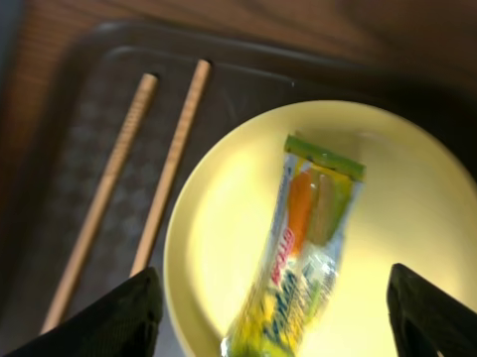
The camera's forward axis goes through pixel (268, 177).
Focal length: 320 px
Question: Taking the point where the gripper's fingers meet when closed as the origin, give the x, y, z location of the snack wrapper in m along the camera axes, x right, y down, z forward.
Answer: (0.032, -0.035, 0.094)

